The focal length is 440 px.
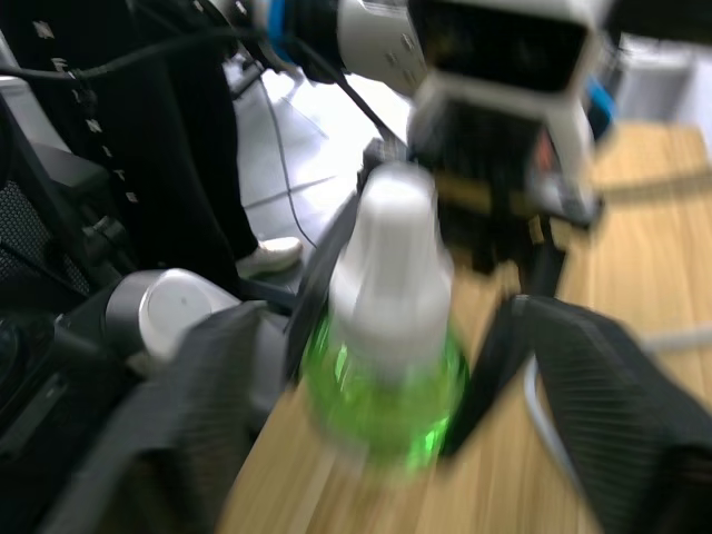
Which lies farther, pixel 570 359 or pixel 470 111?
pixel 470 111

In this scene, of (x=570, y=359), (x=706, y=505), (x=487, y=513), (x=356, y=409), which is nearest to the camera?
(x=706, y=505)

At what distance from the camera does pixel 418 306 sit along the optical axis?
9.1 centimetres

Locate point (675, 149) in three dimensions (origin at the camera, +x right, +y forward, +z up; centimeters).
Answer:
(35.1, 46.8, 12.6)

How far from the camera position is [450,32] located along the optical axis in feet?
0.369

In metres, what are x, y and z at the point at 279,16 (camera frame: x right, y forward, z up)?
(-0.043, 0.248, 0.143)

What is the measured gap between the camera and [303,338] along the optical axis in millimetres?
119

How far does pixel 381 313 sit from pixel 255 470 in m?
0.228

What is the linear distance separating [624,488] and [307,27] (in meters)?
0.254

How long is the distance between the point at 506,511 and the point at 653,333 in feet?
0.555

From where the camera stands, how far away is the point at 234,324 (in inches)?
3.62

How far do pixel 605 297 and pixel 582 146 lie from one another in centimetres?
24.0

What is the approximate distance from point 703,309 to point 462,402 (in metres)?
0.312

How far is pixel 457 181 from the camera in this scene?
12.6cm

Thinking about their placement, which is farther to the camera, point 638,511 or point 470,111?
point 470,111

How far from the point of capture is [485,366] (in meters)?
0.117

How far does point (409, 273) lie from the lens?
3.48 inches

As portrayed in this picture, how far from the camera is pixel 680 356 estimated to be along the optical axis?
0.941 ft

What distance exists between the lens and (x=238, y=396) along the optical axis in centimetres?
8.1

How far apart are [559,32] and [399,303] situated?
74mm

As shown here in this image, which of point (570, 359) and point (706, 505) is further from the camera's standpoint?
point (570, 359)

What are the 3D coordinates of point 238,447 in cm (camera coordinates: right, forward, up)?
(-2.2, 8.1, -3.4)

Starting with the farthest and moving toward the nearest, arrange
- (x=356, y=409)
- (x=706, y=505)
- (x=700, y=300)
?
(x=700, y=300)
(x=356, y=409)
(x=706, y=505)
